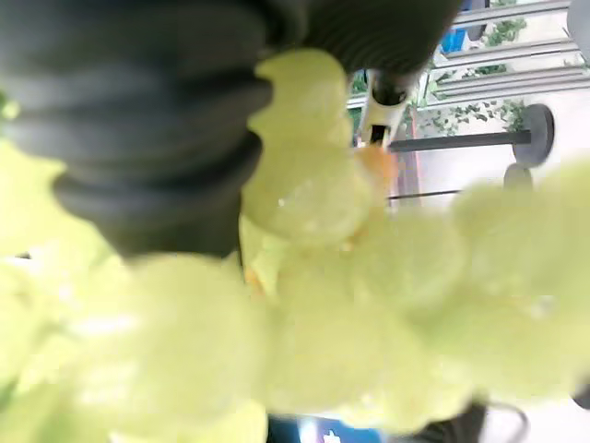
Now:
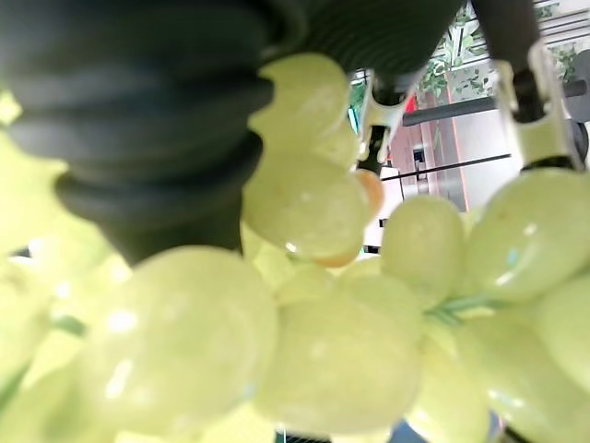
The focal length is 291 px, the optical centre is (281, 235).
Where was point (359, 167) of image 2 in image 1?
hidden
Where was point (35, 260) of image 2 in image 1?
on the gripper
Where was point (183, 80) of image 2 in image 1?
on the gripper
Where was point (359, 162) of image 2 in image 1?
hidden
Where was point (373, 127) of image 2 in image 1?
on the gripper
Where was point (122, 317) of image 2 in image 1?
on the gripper
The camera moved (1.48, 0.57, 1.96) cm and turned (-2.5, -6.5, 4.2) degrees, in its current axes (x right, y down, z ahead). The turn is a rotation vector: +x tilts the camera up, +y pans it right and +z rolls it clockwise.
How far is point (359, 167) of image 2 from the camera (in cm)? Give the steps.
Same point in image 1: hidden, so can't triangulate
Estimated depth ≈ 17.5 cm
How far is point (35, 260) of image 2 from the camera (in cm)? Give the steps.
Same point in image 1: it moves with the camera, so can't triangulate
Estimated depth ≈ 7.3 cm
